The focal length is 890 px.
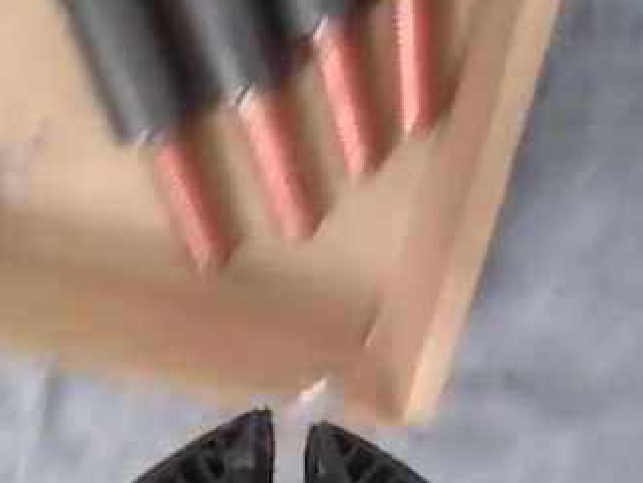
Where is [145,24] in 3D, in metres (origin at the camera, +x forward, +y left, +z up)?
(0.193, 0.037, 0.045)

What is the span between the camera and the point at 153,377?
0.18 m

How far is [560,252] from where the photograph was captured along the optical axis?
20.3 cm

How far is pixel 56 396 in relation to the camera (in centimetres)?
20.8

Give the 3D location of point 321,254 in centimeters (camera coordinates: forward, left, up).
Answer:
(21.3, 0.0, -0.3)

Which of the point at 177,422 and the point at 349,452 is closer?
the point at 349,452

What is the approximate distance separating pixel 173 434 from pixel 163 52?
0.09 m

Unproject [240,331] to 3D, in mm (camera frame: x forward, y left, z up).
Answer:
(207, 19, -21)

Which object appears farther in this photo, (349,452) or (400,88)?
(400,88)

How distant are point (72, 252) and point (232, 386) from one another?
0.05 metres

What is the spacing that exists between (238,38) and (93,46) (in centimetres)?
3.0

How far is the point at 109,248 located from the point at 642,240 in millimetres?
125

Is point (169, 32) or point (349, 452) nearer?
point (349, 452)

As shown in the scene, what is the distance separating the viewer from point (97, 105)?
0.661 feet

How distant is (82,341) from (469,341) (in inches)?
3.35

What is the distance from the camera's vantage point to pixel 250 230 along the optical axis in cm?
21.2

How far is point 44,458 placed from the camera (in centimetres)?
21.1

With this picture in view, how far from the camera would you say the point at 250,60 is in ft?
0.64

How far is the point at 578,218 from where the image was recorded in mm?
206

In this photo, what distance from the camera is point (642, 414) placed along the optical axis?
7.94 inches

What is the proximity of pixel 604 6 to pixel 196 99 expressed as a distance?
0.311 ft
